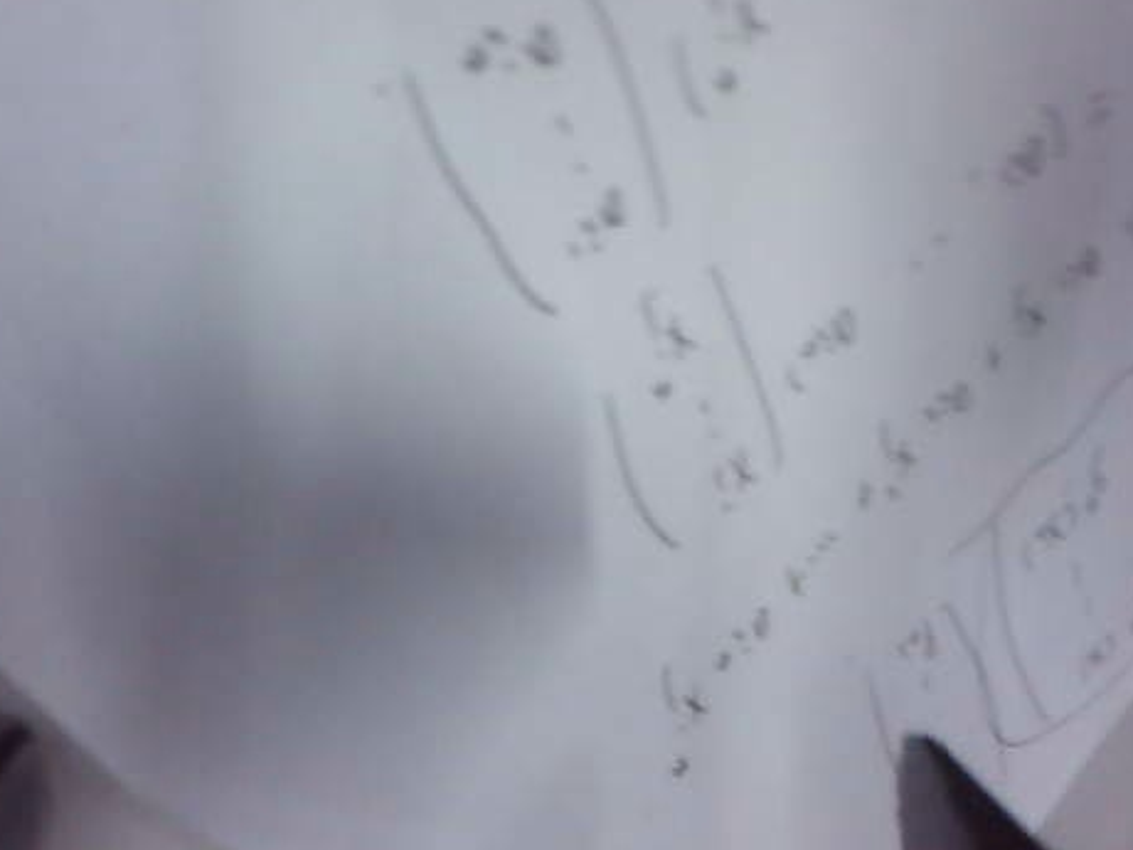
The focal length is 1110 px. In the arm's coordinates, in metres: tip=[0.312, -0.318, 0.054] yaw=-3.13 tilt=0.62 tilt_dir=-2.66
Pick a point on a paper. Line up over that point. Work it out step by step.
Paper: at (503, 153)
Where the gripper would land: (359, 623)
Offset right in the image: about 0.015 m
Offset up in the image: about 0.048 m
Image right, in the arm's axes = (cos(yaw), sin(yaw)) = (cos(-3.13), sin(-3.13)) = (-1.000, -0.012)
Image up, in the arm's axes = (-sin(yaw), cos(yaw)) = (0.012, -1.000)
Move = offset right * image right + offset up * image up = 0.015 * (-1.000, -0.012) + 0.048 * (0.012, -1.000) = (-0.014, -0.048) m
Target = tip + move = (0.312, -0.318) + (-0.014, -0.048) = (0.298, -0.366) m
Distance to move = sqrt((-0.014)^2 + (-0.048)^2) = 0.050 m
Lined up before moving (within 0.02 m)? 0.050 >= 0.02, so no
